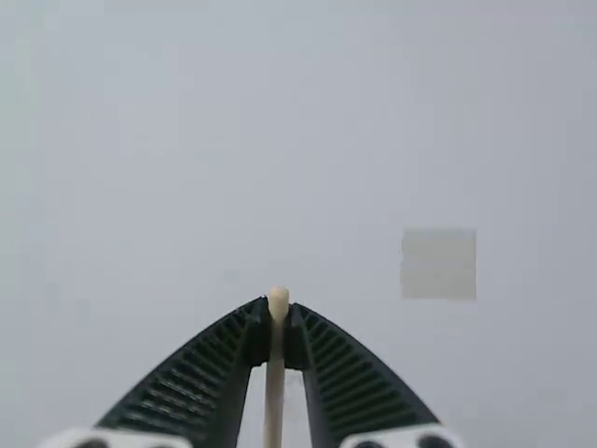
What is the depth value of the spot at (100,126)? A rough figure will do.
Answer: The depth is 16 in.
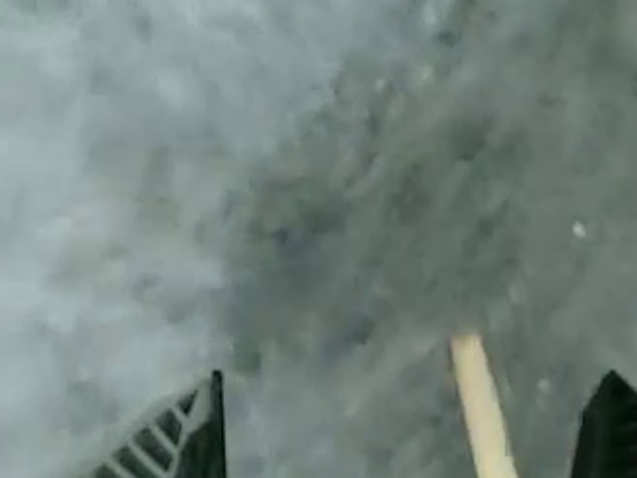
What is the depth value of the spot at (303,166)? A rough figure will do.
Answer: The depth is 5 in.
